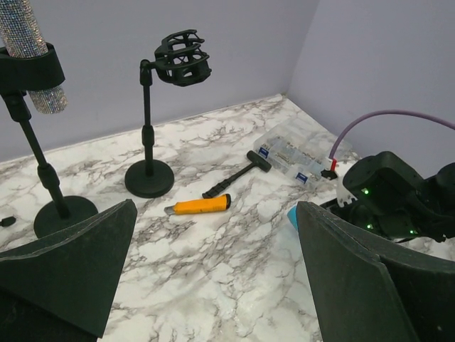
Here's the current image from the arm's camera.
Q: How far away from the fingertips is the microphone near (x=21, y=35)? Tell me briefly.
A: roughly 315 mm
